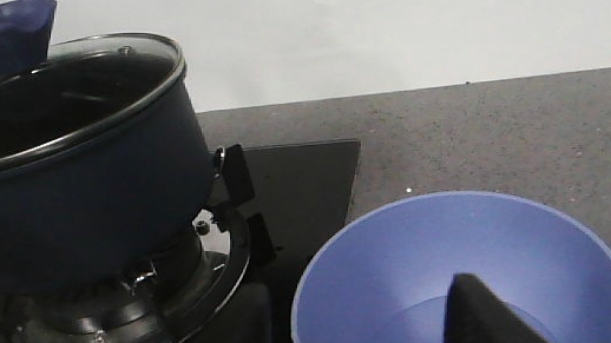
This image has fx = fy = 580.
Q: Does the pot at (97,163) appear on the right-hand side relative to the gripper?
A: no
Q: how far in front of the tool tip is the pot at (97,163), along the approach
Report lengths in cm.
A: Close to 17.7 cm.
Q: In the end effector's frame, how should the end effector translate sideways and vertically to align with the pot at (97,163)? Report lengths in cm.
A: Shift 13.0 cm to the left and 3.2 cm down.
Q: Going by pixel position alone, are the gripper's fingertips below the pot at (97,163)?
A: Yes.
